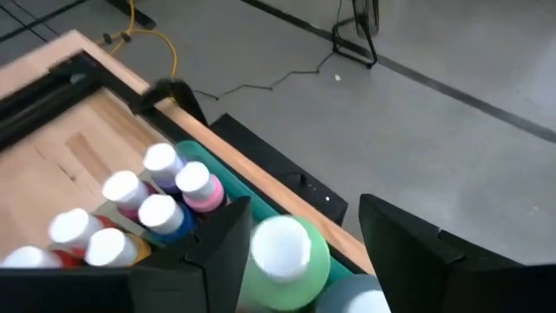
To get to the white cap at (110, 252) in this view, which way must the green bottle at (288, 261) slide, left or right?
left
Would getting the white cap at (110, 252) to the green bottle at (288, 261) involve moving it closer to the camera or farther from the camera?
closer
